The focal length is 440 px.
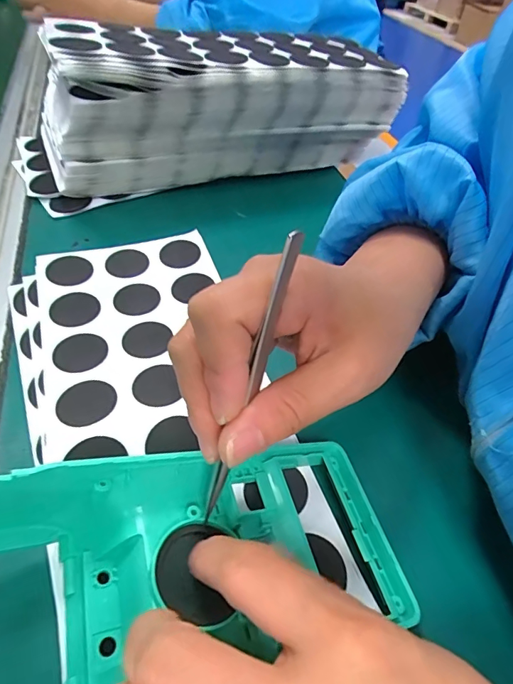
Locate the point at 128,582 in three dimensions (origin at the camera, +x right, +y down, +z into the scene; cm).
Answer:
(-4.7, 8.9, 17.2)

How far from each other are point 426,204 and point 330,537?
164 millimetres

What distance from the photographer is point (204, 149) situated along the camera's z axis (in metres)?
0.374

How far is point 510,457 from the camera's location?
0.562ft

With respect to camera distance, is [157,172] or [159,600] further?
[157,172]

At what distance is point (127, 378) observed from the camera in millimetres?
244

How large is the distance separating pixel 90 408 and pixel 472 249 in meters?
0.205

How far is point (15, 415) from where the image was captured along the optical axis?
0.234 metres

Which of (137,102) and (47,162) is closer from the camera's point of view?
(137,102)

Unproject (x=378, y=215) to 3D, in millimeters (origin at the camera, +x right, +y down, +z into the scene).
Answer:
(66, -69, 232)

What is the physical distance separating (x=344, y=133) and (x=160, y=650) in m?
0.425

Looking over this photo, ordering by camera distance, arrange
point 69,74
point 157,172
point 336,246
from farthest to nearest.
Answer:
point 157,172 > point 69,74 > point 336,246

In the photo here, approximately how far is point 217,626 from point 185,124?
13.23 inches

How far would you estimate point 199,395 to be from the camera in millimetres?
155

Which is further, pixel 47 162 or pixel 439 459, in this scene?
pixel 47 162

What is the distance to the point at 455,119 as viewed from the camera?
255 mm

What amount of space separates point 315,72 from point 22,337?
30.9 centimetres

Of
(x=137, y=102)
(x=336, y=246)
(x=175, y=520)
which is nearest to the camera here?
(x=175, y=520)

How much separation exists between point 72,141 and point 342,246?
0.221 m

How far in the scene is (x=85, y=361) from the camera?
0.250 m

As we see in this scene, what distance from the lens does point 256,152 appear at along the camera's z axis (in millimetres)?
395

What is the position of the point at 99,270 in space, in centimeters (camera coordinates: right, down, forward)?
(-10.9, -5.0, 30.6)

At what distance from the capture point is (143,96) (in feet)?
1.035
